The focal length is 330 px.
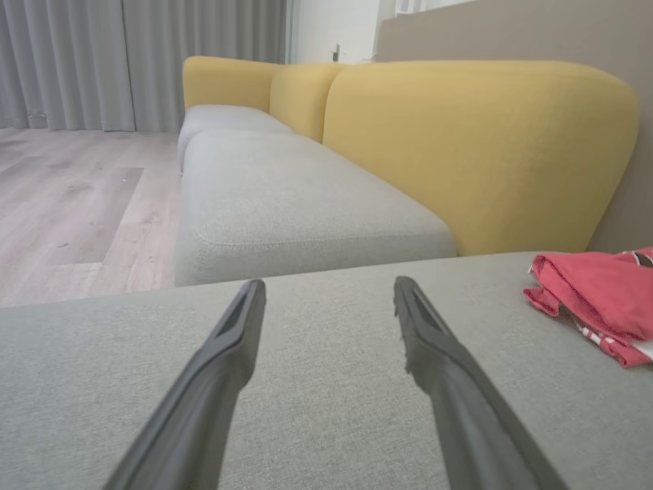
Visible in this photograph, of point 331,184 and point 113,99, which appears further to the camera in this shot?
point 113,99

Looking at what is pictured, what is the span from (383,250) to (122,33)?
3416 millimetres

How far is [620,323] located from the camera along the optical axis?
11.92 inches

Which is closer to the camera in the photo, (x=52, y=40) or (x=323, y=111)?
(x=323, y=111)

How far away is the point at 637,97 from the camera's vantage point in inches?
25.17

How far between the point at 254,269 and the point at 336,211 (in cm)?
21.1

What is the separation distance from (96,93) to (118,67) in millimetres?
313

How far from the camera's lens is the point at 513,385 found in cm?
25.6

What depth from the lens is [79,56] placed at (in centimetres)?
279.8

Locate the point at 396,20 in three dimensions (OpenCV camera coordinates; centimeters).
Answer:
(31.9, -102.9, 154.3)

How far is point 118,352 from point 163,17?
359.7cm

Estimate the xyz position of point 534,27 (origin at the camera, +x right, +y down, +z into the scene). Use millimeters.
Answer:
(574, -600, 909)

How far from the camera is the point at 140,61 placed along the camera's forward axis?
2986 millimetres

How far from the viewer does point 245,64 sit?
2.540 m

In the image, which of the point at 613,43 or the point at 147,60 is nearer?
the point at 613,43

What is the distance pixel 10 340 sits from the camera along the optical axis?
0.266 metres

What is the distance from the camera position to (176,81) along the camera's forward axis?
313.9cm
